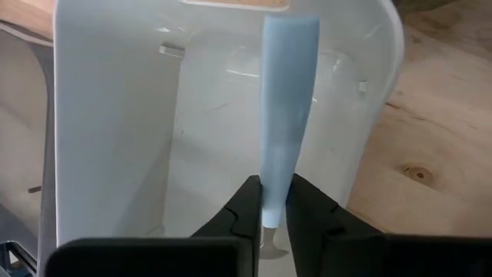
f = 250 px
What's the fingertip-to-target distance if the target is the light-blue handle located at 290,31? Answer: Distance is 6.5 centimetres.
